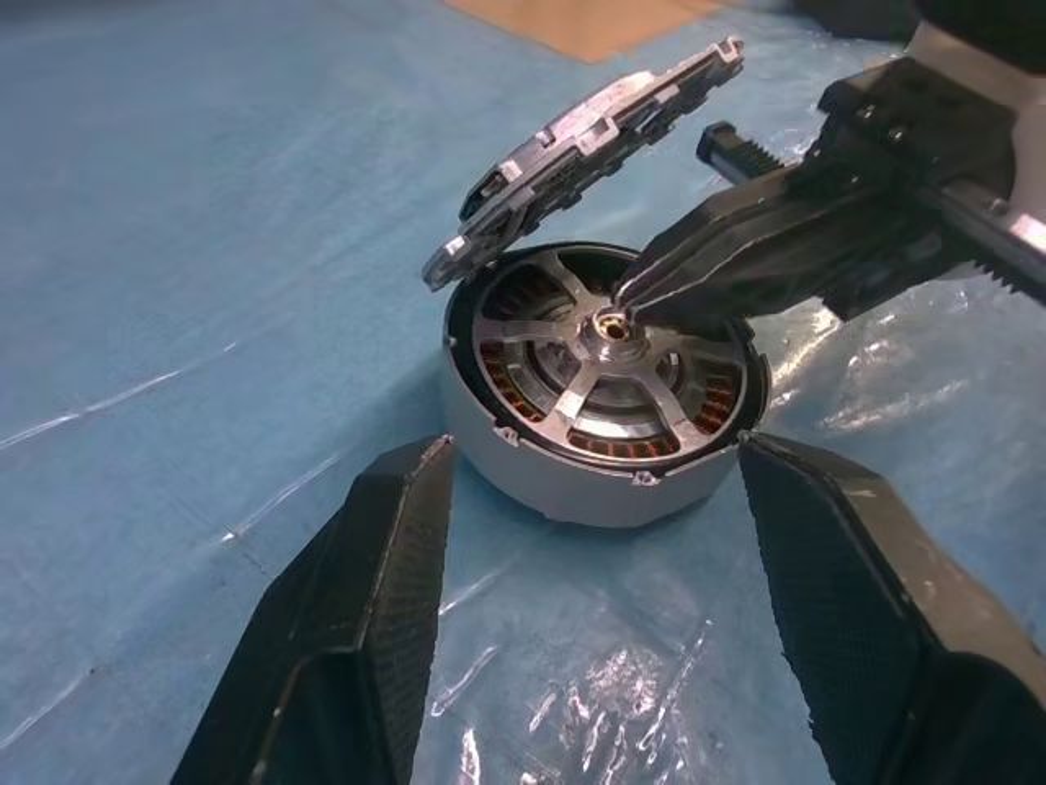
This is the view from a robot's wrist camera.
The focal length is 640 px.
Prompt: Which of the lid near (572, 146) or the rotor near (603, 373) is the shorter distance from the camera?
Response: the lid

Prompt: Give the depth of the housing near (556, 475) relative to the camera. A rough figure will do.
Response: around 16 cm

